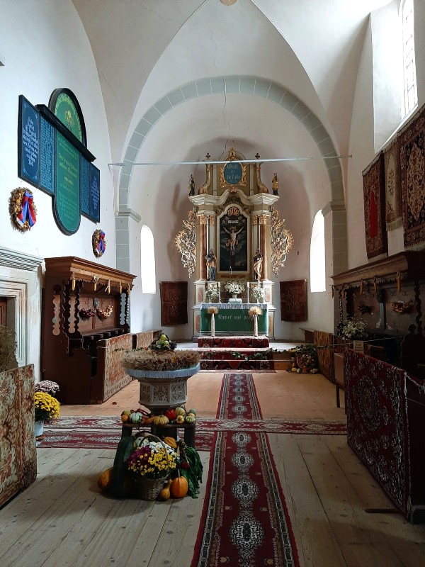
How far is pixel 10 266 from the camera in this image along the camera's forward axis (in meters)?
5.48

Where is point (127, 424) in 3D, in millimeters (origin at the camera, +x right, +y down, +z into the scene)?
(-772, 1283, 3814)

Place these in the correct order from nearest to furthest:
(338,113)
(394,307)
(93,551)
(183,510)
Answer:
(93,551), (183,510), (394,307), (338,113)

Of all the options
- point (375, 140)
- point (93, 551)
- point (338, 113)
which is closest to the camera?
point (93, 551)

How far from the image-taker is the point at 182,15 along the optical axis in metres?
8.52

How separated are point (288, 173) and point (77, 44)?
764 cm

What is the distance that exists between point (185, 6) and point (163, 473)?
8684 millimetres

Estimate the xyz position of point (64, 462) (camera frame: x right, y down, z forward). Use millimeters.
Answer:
(-1436, 1739, 4066)

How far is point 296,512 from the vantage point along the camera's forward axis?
306 centimetres

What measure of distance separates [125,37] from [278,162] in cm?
653

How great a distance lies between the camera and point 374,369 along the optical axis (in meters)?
3.60

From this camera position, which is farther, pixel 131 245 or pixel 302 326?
pixel 302 326

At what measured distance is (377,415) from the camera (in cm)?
351

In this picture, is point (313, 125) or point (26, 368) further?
point (313, 125)

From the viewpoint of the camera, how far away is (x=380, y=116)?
7.73 metres

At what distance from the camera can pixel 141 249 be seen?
12.2 meters

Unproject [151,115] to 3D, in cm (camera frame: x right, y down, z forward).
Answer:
(-152, -420, 1048)

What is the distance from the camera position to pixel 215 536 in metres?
2.73

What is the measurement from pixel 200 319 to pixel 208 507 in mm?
9248

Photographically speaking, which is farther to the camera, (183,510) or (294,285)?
(294,285)

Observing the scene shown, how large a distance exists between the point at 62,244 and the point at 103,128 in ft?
12.6

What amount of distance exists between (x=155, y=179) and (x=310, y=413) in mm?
9002

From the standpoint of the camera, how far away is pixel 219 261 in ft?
44.5
